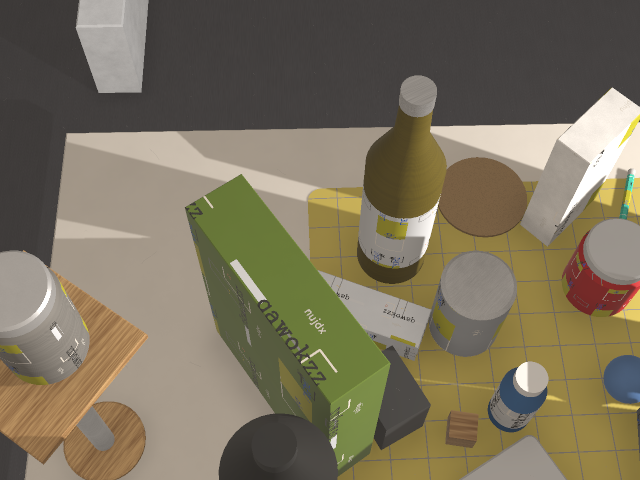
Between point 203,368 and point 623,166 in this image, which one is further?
point 623,166

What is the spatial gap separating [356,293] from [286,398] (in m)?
0.174

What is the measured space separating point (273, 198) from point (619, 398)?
0.431m

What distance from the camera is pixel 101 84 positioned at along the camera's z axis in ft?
7.215

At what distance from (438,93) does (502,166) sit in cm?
122.1

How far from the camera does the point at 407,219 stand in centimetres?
85.7

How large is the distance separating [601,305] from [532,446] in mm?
166

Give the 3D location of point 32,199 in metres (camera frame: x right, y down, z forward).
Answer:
(-0.668, -0.094, 2.095)

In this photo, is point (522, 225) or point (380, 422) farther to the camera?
point (522, 225)

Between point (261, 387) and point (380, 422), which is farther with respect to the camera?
point (261, 387)

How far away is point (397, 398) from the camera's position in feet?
2.798

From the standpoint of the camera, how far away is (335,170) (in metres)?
1.056

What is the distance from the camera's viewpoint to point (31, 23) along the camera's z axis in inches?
91.86

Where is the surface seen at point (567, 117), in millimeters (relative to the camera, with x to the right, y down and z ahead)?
(607, -300, 2210)

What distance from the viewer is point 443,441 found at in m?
0.910

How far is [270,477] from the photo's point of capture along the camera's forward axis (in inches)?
24.03

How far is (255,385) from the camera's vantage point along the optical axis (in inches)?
36.75

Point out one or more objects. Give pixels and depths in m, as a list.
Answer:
- block (461, 429): 0.888 m
- ball (623, 379): 0.894 m
